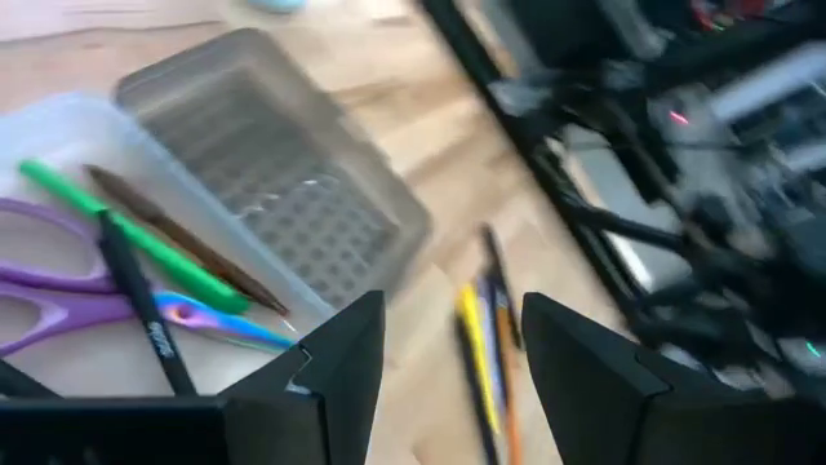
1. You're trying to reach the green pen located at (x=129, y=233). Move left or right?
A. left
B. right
A. left
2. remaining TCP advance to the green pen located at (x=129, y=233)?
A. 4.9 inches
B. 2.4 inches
A. 4.9 inches
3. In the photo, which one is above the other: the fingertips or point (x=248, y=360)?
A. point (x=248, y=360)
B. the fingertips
B. the fingertips
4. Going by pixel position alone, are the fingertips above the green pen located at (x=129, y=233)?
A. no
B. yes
A. no
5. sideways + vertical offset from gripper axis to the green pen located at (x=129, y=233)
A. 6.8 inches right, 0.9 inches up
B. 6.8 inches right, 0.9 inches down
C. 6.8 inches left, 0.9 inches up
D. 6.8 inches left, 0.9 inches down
D. 6.8 inches left, 0.9 inches down
